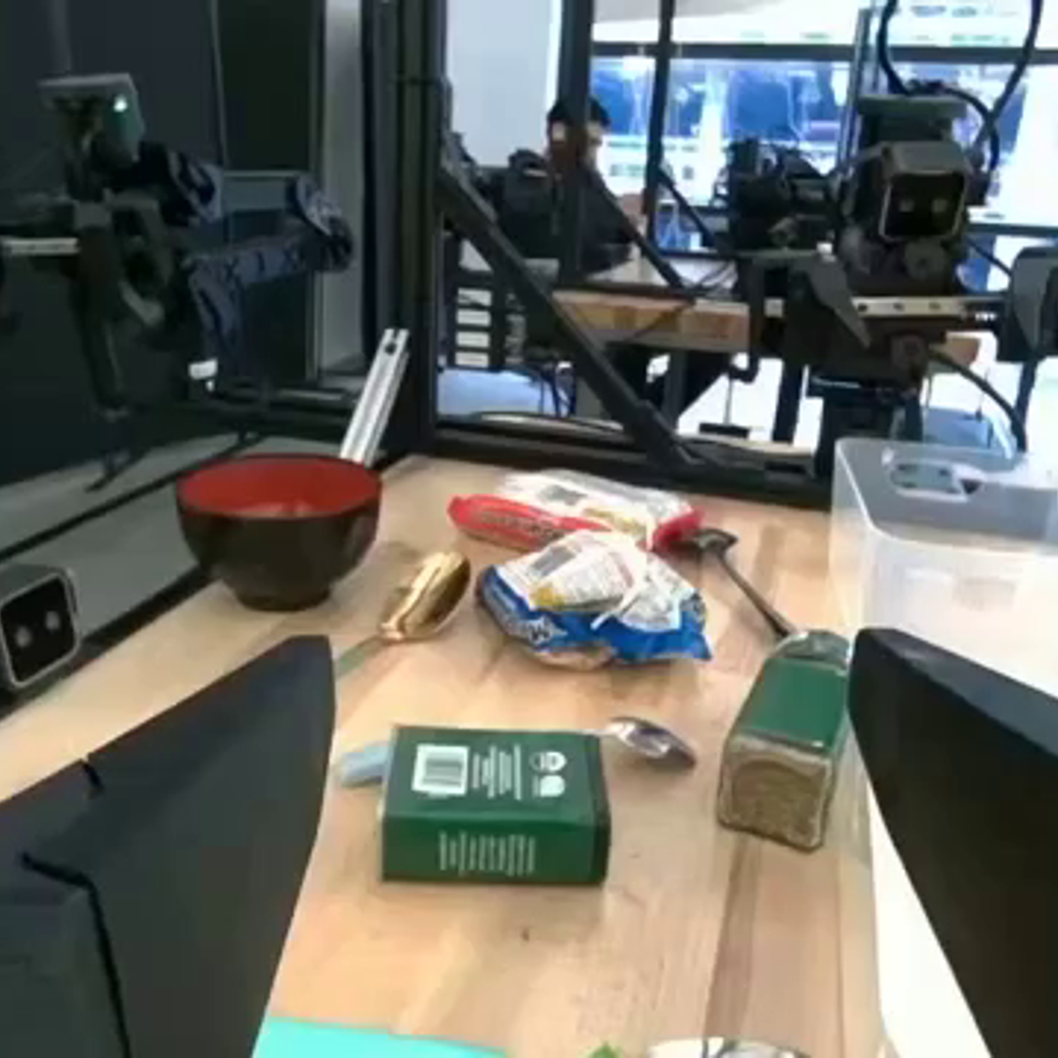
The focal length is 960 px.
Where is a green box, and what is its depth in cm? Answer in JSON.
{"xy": [492, 806], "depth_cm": 33.8}
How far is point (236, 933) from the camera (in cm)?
8.0
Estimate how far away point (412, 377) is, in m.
0.805
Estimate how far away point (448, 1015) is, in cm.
28.9
